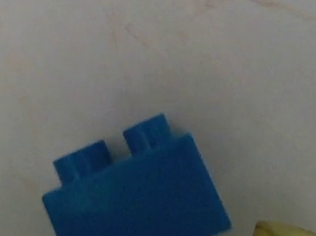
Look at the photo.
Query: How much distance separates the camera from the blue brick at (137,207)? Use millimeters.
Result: Maybe 83 mm.
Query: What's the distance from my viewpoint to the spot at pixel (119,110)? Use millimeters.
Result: Approximately 114 mm.
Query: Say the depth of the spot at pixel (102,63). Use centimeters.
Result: 11.3 cm from the camera.
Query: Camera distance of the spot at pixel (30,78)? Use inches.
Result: It's roughly 4.5 in from the lens.
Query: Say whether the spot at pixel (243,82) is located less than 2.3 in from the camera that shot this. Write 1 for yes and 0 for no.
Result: 0
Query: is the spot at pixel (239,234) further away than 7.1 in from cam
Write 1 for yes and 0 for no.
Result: 0
